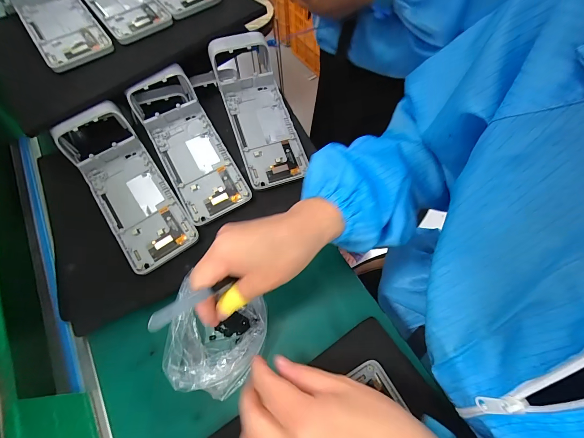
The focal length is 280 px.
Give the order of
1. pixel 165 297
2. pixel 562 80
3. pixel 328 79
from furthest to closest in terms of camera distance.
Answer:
pixel 328 79, pixel 165 297, pixel 562 80

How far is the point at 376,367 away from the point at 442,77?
27.4 centimetres

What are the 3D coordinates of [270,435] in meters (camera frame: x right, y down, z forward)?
(-0.014, 0.138, 0.179)

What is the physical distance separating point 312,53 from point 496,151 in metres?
1.774

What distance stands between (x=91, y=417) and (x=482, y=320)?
0.357 meters

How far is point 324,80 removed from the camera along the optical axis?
0.632 metres

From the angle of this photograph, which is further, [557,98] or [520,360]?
[520,360]

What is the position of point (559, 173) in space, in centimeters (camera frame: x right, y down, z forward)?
(15.3, -2.6, 16.0)

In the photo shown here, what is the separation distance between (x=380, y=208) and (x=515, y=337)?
125 mm

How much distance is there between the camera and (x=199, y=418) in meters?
0.278

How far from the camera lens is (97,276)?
32.7cm

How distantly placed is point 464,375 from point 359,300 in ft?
0.406

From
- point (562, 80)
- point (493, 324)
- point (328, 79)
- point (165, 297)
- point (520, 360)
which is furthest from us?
point (328, 79)

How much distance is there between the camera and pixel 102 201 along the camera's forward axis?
0.343 meters

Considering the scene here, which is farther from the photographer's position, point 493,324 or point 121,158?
point 121,158

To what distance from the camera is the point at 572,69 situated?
0.462ft

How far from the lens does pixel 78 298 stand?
12.45 inches

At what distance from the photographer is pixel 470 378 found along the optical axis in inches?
8.05

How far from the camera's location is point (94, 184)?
0.353 metres

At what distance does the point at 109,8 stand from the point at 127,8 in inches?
1.33

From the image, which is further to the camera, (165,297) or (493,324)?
(165,297)

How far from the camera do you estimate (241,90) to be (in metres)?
0.402

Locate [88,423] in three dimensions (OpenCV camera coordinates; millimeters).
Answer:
(-192, 193, 264)
